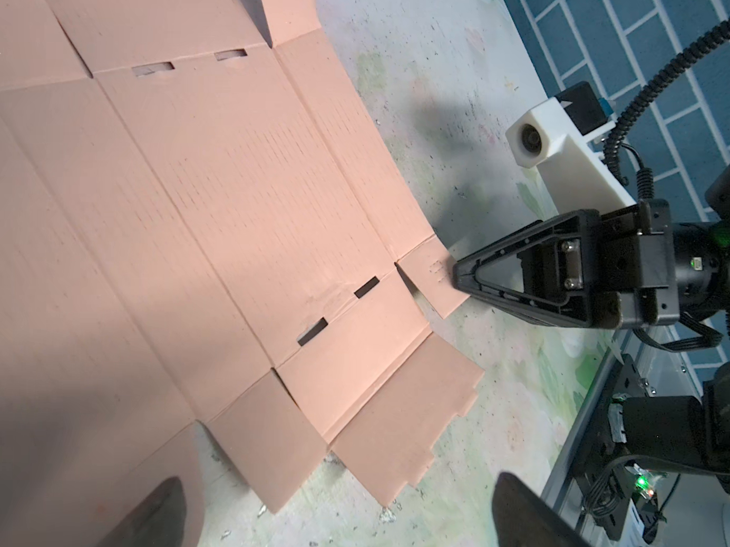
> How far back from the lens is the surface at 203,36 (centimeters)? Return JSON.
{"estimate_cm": 19.4}
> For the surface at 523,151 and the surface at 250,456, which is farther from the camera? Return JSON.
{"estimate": "surface at 523,151"}
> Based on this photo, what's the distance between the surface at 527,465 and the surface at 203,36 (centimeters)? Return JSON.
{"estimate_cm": 34.9}
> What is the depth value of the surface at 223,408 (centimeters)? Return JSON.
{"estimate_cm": 15.0}
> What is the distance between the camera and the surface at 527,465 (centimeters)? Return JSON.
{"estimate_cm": 27.9}
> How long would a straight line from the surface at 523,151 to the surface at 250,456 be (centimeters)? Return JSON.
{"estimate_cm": 24.4}
